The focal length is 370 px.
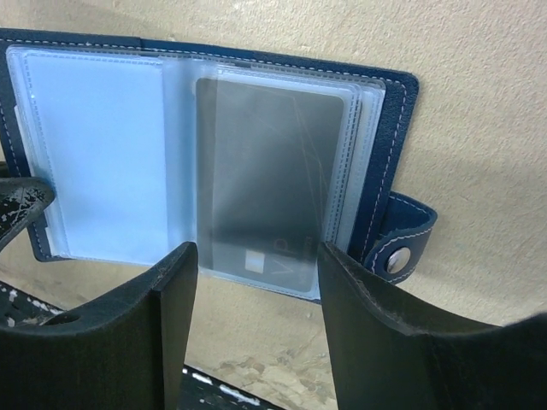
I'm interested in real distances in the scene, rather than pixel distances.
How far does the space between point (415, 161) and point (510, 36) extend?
4.5 cm

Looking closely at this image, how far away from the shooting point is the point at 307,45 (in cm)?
12.9

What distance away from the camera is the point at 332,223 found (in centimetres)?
14.6

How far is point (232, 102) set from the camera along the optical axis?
0.133 meters

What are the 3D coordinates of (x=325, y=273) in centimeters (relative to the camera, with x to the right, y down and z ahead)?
(1.8, 2.4, 13.0)

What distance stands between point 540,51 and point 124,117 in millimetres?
137

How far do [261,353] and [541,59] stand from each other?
0.176 meters

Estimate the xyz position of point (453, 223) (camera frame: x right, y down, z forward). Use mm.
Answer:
(67, 7, 140)

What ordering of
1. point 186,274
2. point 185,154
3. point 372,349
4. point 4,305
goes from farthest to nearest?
point 4,305 → point 185,154 → point 186,274 → point 372,349

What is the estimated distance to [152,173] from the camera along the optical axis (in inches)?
5.85

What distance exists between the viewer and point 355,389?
0.298 ft

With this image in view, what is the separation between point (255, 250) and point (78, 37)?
10.4 cm

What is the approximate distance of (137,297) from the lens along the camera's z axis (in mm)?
87

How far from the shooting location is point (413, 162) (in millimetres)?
135

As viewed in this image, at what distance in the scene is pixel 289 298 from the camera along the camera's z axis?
0.591 ft

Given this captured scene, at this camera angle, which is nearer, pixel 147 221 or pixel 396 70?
pixel 396 70

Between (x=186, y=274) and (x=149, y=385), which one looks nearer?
(x=149, y=385)
